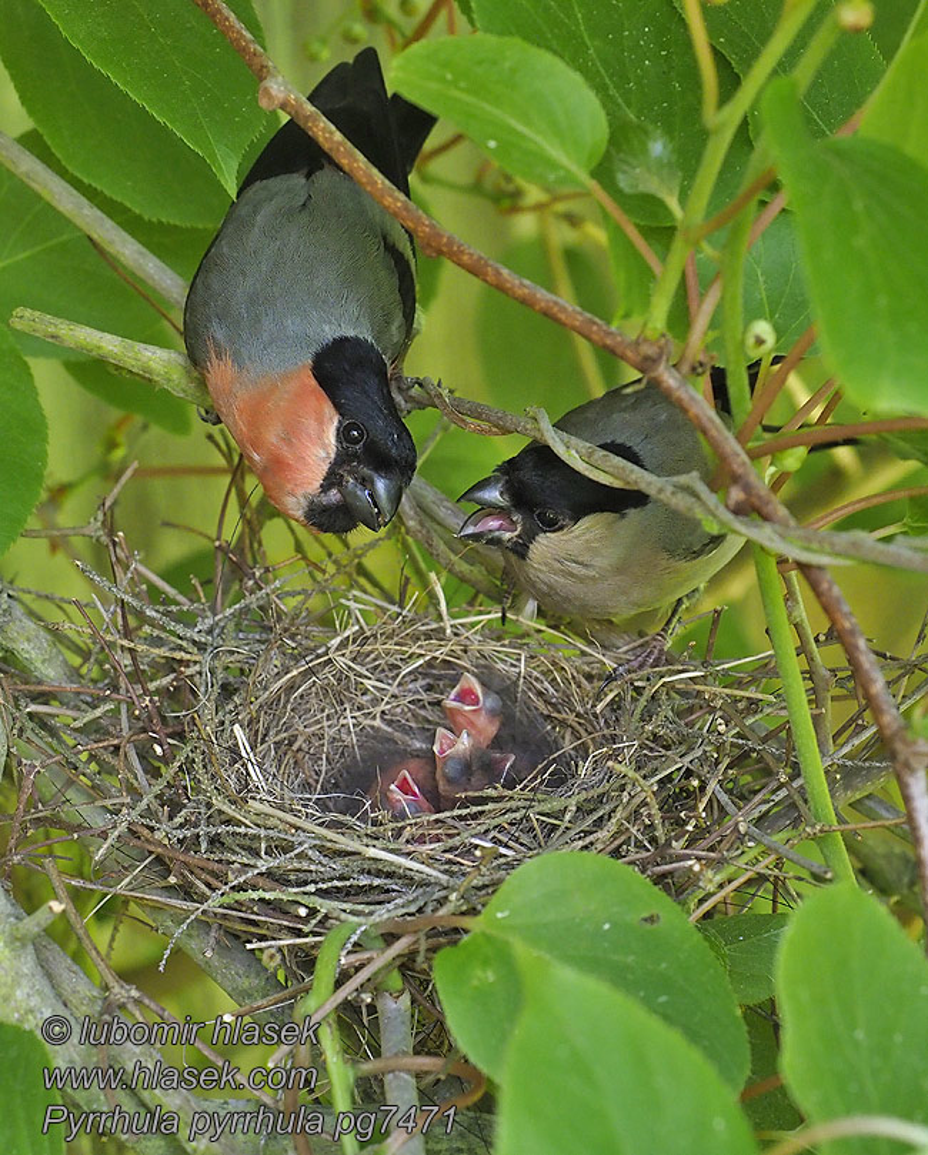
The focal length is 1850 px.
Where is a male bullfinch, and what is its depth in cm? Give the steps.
Position in the image: (317, 310)
Edge pixels: (304, 520), (339, 66)
Size in the image = √((339 − 304)² + (520 − 66)²) = 455 px
Actual size ≈ 14.1 cm
Depth = focal length × actual size ÷ size in the image = 1850 × 14.1 ÷ 455 = 57.3 cm
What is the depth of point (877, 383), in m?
0.343
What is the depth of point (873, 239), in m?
0.350
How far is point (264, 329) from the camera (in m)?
0.573
